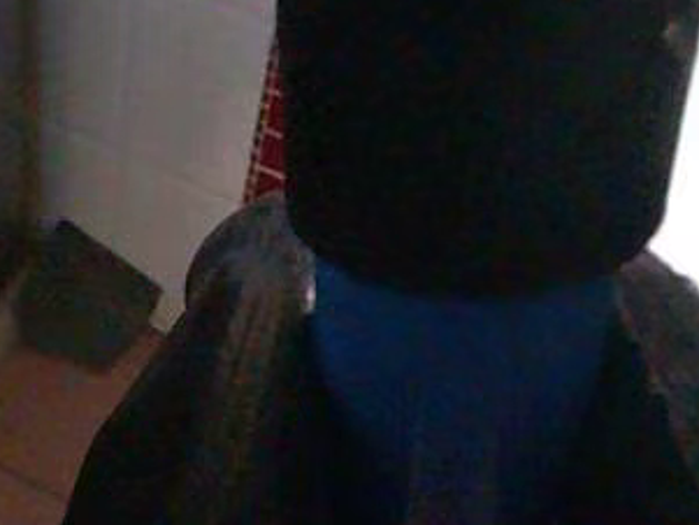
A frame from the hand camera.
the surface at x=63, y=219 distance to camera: 50.6 inches
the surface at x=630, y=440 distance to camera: 2.7 inches
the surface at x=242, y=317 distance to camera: 2.8 inches
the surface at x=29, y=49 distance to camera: 42.4 inches
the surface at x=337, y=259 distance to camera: 2.5 inches
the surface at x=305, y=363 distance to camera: 2.8 inches
